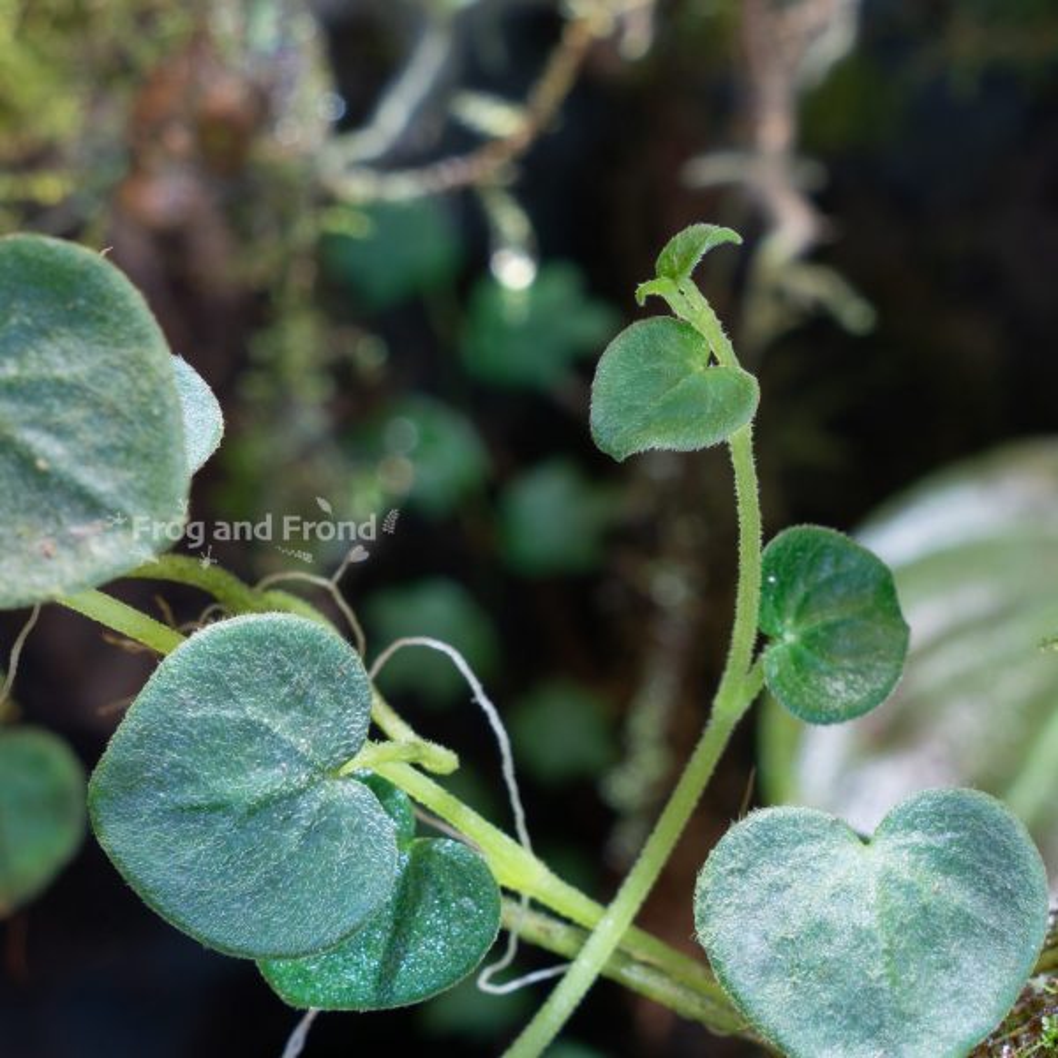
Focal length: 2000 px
1. Is the gap between the camera and the heart-shaped leaf near (247, 790) smaller than 70 millimetres? Return a boolean.
False
2. distance camera the green stem near (706, 748)
Give it in mm. Roughly is fine. Say it as you would aloud.
One hundred fifty-two millimetres.
3. Could you work out the distance between the heart-shaped leaf near (247, 790) and the trailing vine stem near (424, 789)? Give it in mm. Roughly is fine. Say it as you would aloud.
Sixteen millimetres.
4. Range to the trailing vine stem near (424, 789)? Give it in mm. Roughly is fine. Say it as you would aloud.
One hundred forty-four millimetres.
5. What is the distance between the spot at pixel (272, 841) and the green stem near (706, 748), measured point to point? Give it in mm. Roughly is fine. Say it as you would aloud.
Thirty-six millimetres.
6. Camera distance of the spot at pixel (152, 859)? Give it in mm. Roughly is fine. Say it as you would aloud.
One hundred thirty millimetres.
